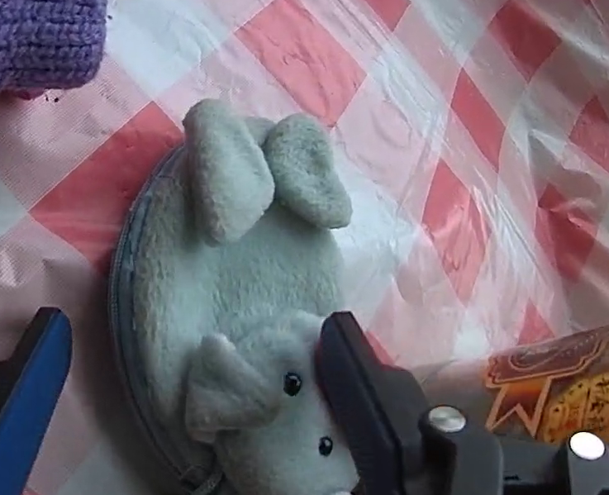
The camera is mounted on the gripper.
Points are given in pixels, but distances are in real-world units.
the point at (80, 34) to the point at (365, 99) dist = 16 cm
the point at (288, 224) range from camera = 15 cm
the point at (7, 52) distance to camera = 8 cm
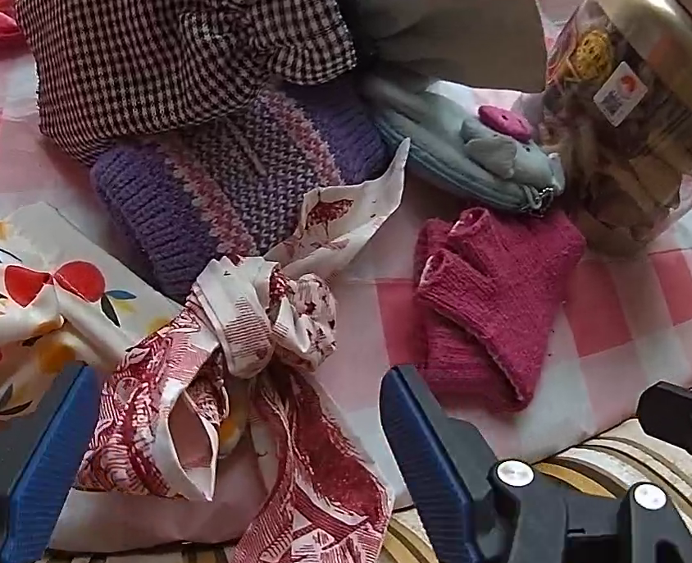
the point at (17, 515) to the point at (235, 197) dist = 14 cm
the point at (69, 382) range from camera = 9 cm
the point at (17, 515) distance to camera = 6 cm
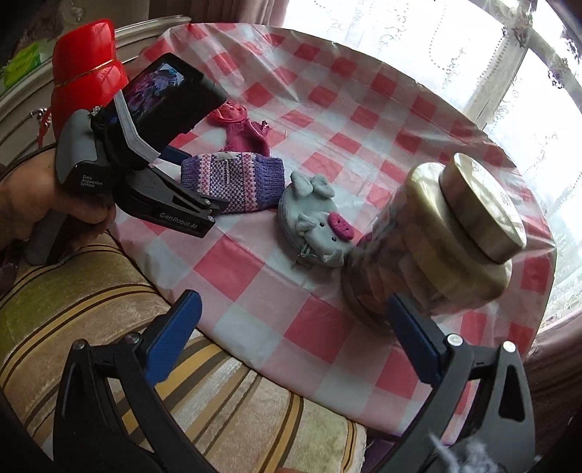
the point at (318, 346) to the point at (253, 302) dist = 8 cm
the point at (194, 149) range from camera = 31 cm
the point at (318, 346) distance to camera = 19 cm
